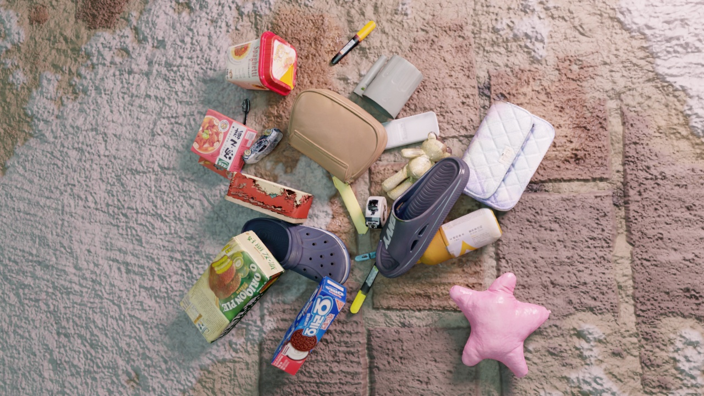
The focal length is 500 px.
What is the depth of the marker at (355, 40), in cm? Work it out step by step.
Edges: (331, 65), (374, 22)
Real size across the view ≈ 13.3 cm
Size in pixels = √((374 - 331)² + (65 - 22)²) = 61 px
Distance = focal length · real size / size in pixels = 500 · 13.3 / 61 = 109.0 cm
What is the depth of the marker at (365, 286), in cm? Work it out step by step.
Edges: (376, 266), (352, 313)
Real size across the view ≈ 10.9 cm
Size in pixels = √((376 - 352)² + (313 - 266)²) = 53 px
Distance = focal length · real size / size in pixels = 500 · 10.9 / 53 = 102.8 cm
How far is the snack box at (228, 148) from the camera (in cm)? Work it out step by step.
Edges: (233, 119), (210, 169)
Real size across the view ≈ 12.2 cm
Size in pixels = √((233 - 210)² + (169 - 119)²) = 55 px
Distance = focal length · real size / size in pixels = 500 · 12.2 / 55 = 110.9 cm
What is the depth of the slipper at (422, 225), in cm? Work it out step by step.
Edges: (454, 156), (381, 273)
Real size across the view ≈ 26.3 cm
Size in pixels = √((454 - 381)² + (273 - 156)²) = 138 px
Distance = focal length · real size / size in pixels = 500 · 26.3 / 138 = 95.3 cm
